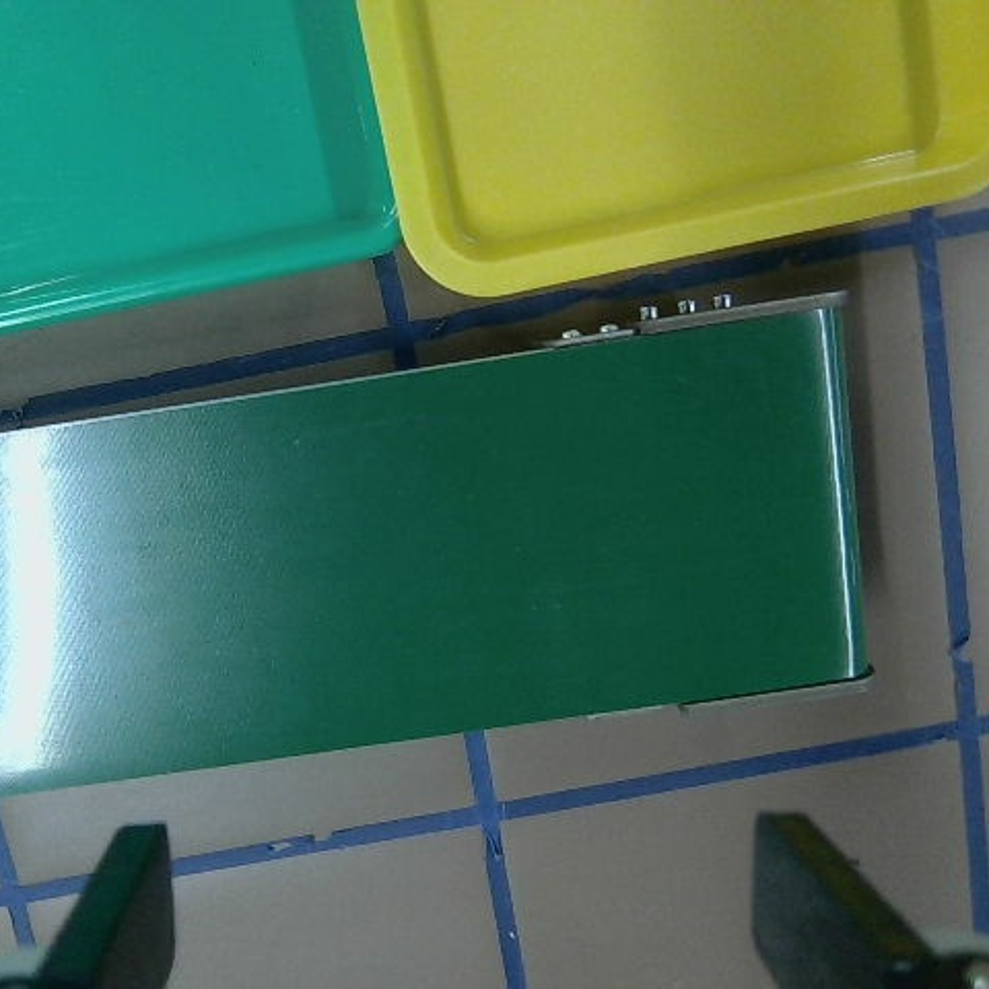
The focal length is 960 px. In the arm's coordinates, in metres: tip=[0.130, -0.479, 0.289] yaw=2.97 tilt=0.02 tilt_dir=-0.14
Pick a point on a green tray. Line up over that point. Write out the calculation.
Green tray: at (25, 163)
Going straight down, the gripper lands at: (426, 575)
Offset right in the picture ~ -0.174 m
Offset up in the picture ~ 0.177 m
Picture right, in the arm's axes = (cos(yaw), sin(yaw)) = (cos(2.97), sin(2.97)) = (-0.985, 0.171)
Picture up, in the arm's axes = (-sin(yaw), cos(yaw)) = (-0.171, -0.985)
Move = offset right * picture right + offset up * picture up = -0.174 * (-0.985, 0.171) + 0.177 * (-0.171, -0.985) = (0.141, -0.204) m
Target = tip + move = (0.130, -0.479) + (0.141, -0.204) = (0.271, -0.683) m
Length of the move = sqrt(0.141**2 + (-0.204)**2) = 0.248 m
Lined up before the move (within 0.02 m)? 0.248 >= 0.02, so no
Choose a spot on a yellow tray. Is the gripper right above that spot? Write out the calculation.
Yellow tray: at (575, 139)
Going straight down, the gripper lands at: (426, 575)
Offset right in the picture ~ 0.069 m
Offset up in the picture ~ 0.182 m
Picture right, in the arm's axes = (cos(yaw), sin(yaw)) = (cos(2.97), sin(2.97)) = (-0.985, 0.171)
Picture up, in the arm's axes = (-sin(yaw), cos(yaw)) = (-0.171, -0.985)
Move = offset right * picture right + offset up * picture up = 0.069 * (-0.985, 0.171) + 0.182 * (-0.171, -0.985) = (-0.099, -0.167) m
Target = tip + move = (0.130, -0.479) + (-0.099, -0.167) = (0.031, -0.646) m
Length of the move = sqrt((-0.099)**2 + (-0.167)**2) = 0.194 m
Lined up (within 0.02 m)? 0.194 >= 0.02, so no
